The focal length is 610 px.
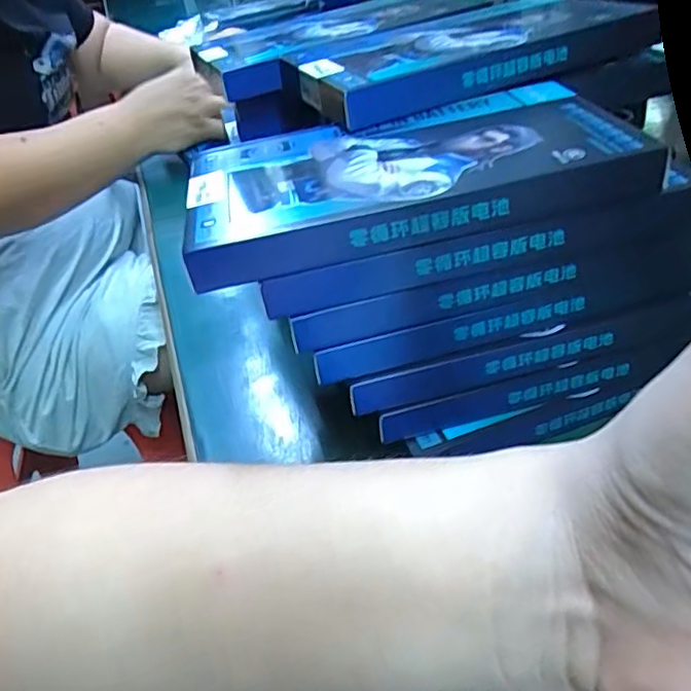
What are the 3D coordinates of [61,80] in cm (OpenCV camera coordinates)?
(-32.3, -30.1, 69.2)

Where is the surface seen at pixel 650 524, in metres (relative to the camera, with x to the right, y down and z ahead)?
(0.052, 0.030, 0.103)

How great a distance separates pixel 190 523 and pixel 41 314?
57.0 cm

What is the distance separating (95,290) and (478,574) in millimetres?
644

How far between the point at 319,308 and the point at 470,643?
121mm

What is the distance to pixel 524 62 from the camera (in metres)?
0.274

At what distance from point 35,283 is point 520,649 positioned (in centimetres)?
65.2

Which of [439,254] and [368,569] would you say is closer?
[368,569]

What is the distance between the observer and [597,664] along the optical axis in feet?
0.395

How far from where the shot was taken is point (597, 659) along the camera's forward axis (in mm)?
120

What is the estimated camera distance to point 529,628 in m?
0.127

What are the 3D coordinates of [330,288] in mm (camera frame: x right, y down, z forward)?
(-5, -20, 215)

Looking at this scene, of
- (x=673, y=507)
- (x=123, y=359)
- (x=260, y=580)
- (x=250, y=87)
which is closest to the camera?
(x=673, y=507)

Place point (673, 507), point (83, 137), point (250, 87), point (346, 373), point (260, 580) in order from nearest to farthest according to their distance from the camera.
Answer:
point (673, 507) < point (260, 580) < point (346, 373) < point (250, 87) < point (83, 137)

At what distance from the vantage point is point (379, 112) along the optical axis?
26.4cm

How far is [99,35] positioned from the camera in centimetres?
82.9

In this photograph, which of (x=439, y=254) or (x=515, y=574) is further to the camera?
(x=439, y=254)

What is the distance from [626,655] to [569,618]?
0.45 inches

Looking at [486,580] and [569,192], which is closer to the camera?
[486,580]

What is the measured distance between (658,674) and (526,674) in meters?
0.029

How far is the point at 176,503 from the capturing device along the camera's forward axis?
181mm

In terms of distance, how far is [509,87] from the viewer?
275 millimetres

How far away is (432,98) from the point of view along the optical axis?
0.267m
